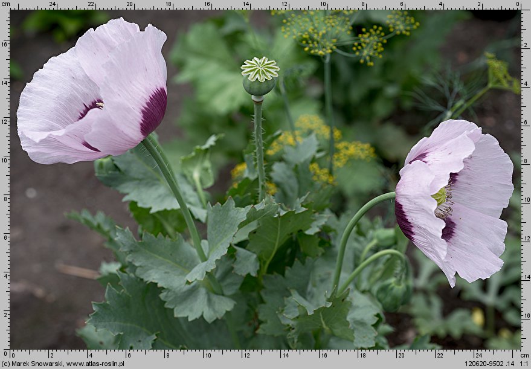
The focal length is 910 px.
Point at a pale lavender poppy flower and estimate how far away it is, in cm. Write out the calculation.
Position in the image: (456, 199)
Edge pixels: (450, 121), (463, 278)
Span in the image = sqrt((463 - 450)**2 + (278 - 121)**2) = 158 px
True span ~ 8.2 cm
Depth = focal length * true span / span in the image = 910 * 8.2 / 158 = 47.2 cm
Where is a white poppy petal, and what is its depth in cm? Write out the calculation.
Position in the image: (132, 92)
Edge pixels: (113, 154), (151, 26)
Span in the image = sqrt((151 - 113)**2 + (154 - 26)**2) = 134 px
True span ~ 6.8 cm
Depth = focal length * true span / span in the image = 910 * 6.8 / 134 = 46.2 cm
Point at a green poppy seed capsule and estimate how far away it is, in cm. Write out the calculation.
Position in the image: (259, 75)
Edge pixels: (252, 95), (266, 57)
Span in the image = sqrt((266 - 252)**2 + (95 - 57)**2) = 40 px
True span ~ 2.1 cm
Depth = focal length * true span / span in the image = 910 * 2.1 / 40 = 47.8 cm
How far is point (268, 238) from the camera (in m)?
0.54
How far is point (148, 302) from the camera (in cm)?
56.9
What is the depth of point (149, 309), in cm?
56.8
